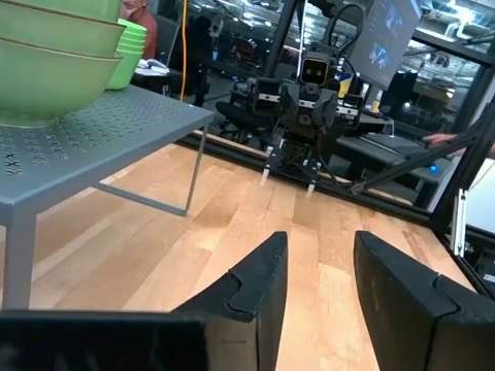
the green bowl at (21,83) or the grey stand at (18,169) closer to end-of-arm tool	the grey stand
